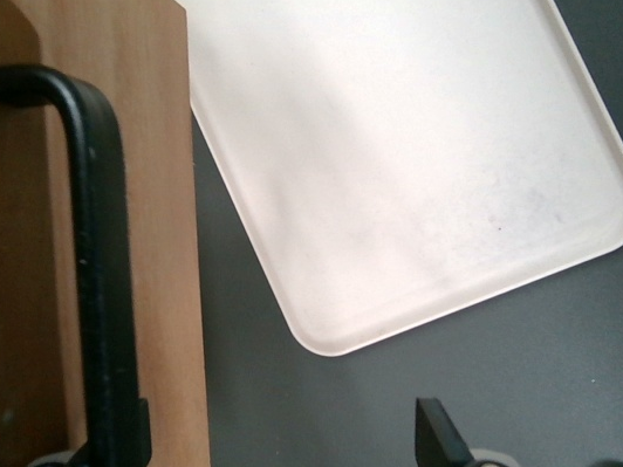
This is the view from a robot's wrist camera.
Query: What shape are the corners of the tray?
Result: Rounded
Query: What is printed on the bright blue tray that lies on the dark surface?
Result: The tray is white rather than bright blue, and no printing is visible on it.
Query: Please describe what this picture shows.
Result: A pale, shallow tray with a raised rim lies on a dark grey surface, beside a wooden object with a black handle, and dark gripper parts are visible at the bottom edge.
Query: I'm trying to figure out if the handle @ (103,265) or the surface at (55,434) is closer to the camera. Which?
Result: The handle @ (103,265).
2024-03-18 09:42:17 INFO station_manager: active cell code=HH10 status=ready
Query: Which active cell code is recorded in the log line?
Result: The recorded active cell code is HH10.
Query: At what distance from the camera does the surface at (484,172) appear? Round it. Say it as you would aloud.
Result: Thirty-four centimetres.
